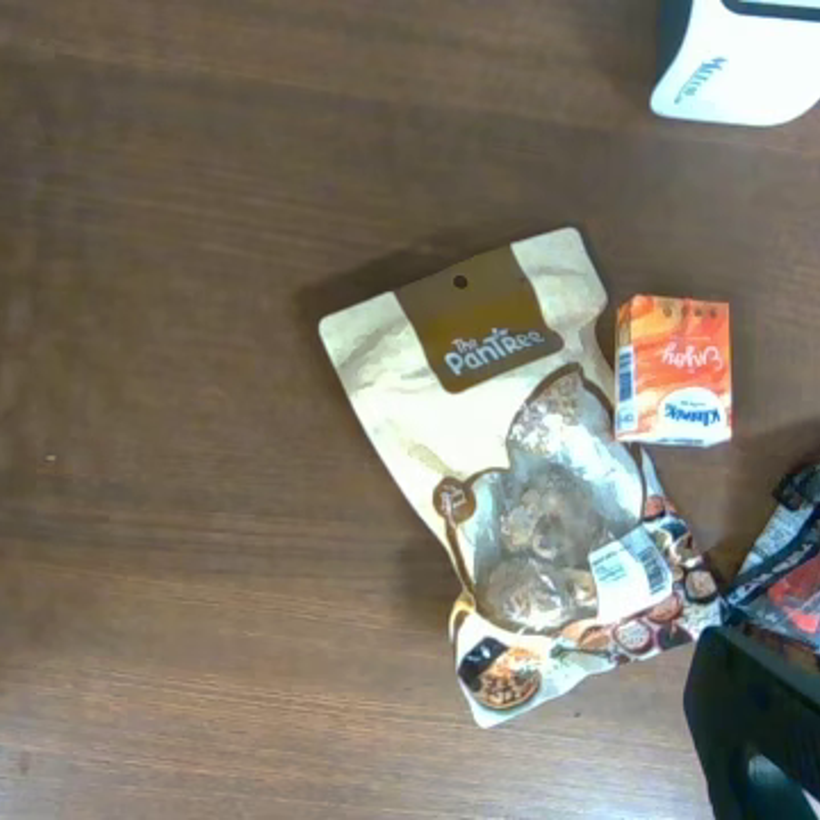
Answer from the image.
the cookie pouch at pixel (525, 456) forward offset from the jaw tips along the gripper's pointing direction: 25.5 centimeters
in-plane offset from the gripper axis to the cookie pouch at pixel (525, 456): 9.9 centimeters right; 11.3 centimeters down
